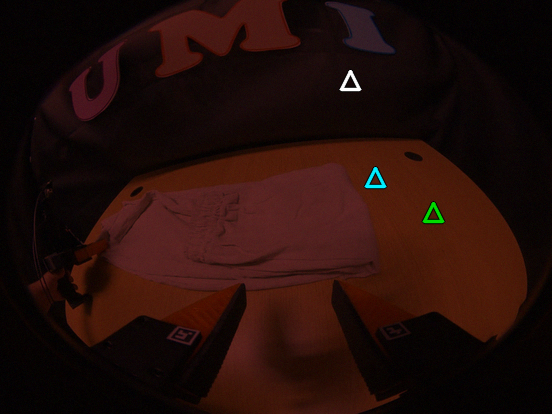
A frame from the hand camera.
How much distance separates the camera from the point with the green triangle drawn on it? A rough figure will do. 237 mm
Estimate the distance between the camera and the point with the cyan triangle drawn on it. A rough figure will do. 333 mm
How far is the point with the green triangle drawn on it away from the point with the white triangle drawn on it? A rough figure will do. 403 mm
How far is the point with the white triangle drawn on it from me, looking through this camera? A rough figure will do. 337 mm
